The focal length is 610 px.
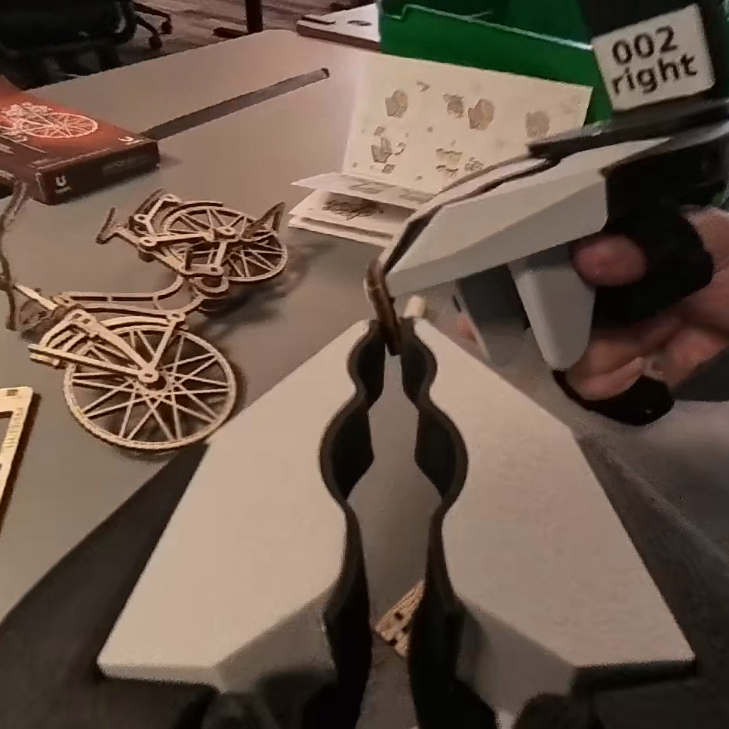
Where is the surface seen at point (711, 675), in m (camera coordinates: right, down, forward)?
(0.036, 0.033, 0.060)

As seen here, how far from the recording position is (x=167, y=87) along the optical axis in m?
0.614

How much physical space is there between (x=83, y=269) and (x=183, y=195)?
10.5 cm

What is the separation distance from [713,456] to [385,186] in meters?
0.272

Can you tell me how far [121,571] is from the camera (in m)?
0.075

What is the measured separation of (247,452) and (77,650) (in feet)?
0.115

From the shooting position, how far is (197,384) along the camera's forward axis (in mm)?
272

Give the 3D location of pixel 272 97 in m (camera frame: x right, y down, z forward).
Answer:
(-0.088, -0.257, 0.606)

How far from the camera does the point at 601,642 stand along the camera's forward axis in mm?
64

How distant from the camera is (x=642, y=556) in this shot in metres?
0.074

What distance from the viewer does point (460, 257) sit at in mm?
151

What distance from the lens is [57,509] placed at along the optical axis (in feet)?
0.733

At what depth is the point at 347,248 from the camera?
1.255 feet

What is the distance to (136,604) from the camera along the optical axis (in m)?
0.071

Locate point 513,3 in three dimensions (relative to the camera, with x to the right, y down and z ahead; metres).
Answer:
(0.149, -0.355, 0.605)
